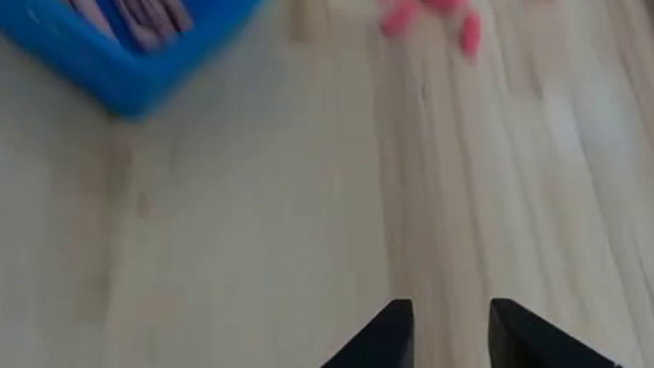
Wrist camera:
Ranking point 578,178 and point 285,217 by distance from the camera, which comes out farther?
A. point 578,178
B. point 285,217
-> A
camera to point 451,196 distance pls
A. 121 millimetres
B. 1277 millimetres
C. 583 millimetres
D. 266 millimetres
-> D
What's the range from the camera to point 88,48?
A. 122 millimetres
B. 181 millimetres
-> B
